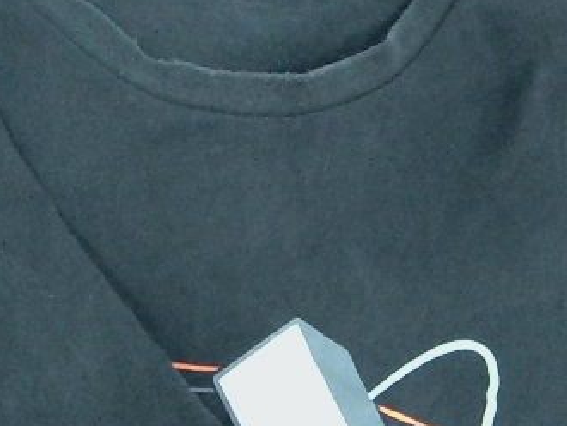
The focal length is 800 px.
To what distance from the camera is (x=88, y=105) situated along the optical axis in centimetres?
28.4

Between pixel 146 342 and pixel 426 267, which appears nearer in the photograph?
pixel 146 342

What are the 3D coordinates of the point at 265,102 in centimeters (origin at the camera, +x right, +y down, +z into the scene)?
(-0.7, -4.2, 30.6)

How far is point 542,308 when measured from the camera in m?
0.325

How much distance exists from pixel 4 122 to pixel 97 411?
10.3 cm

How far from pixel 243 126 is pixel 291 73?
0.033m

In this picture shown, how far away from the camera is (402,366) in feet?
0.989

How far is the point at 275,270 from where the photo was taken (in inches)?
11.58

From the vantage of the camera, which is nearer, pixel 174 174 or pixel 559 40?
pixel 174 174

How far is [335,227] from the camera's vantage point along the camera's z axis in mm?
305

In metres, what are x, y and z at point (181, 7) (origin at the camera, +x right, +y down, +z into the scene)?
(-0.039, -0.079, 0.307)

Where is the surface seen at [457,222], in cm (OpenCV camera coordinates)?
(7.0, 0.4, 32.1)

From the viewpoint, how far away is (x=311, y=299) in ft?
0.972

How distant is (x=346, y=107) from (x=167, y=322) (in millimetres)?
110

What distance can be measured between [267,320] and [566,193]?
0.144m

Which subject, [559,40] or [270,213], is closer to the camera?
[270,213]

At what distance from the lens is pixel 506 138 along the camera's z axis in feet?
1.106

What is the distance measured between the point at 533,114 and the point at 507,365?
10.8cm

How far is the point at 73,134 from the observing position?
28.1cm

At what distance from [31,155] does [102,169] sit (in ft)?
0.080

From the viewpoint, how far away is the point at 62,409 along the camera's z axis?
0.253m
